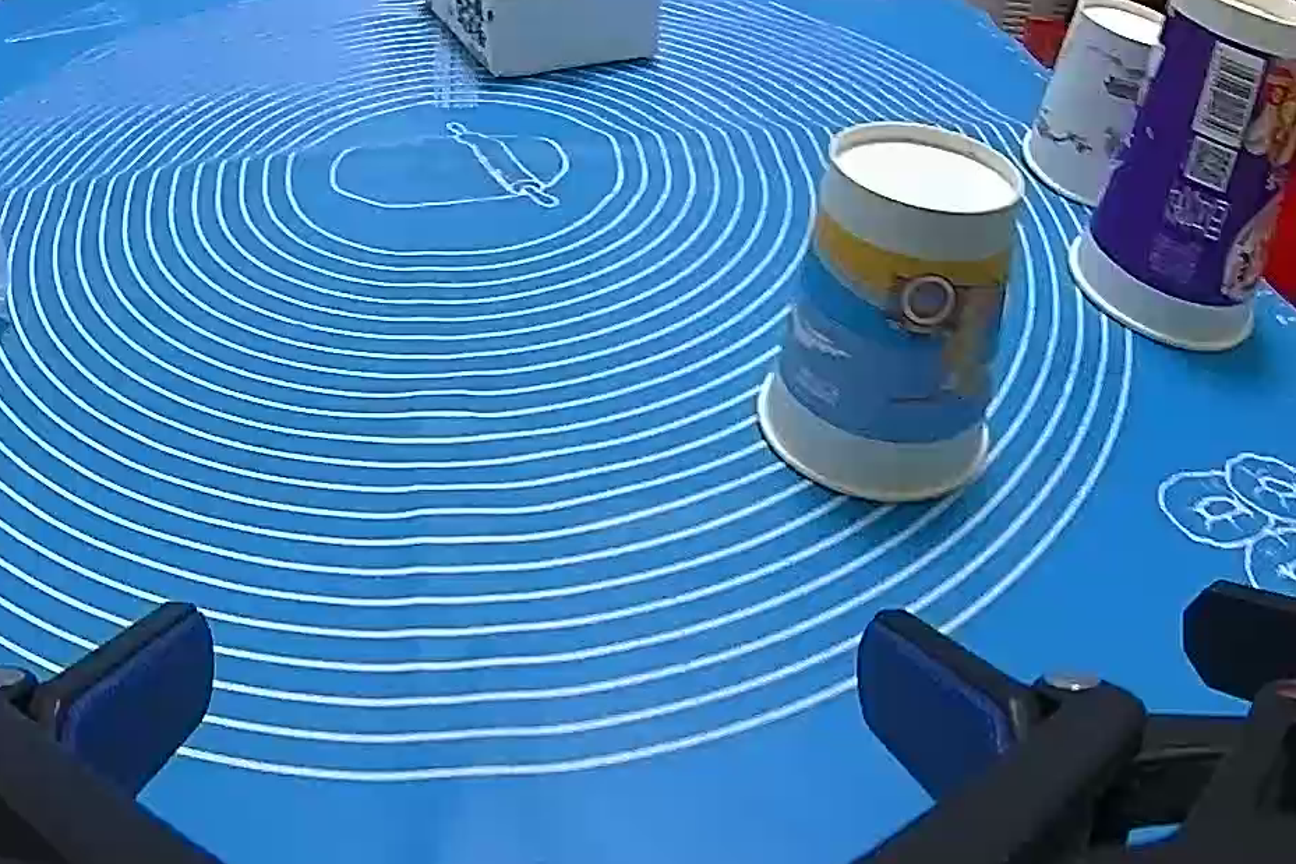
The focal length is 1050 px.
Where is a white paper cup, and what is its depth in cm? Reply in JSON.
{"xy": [876, 392], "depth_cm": 25.5}
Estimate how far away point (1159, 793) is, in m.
0.084
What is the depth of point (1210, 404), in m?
0.303
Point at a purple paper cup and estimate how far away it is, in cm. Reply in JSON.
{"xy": [1171, 254], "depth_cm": 31.5}
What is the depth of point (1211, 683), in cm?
13.9
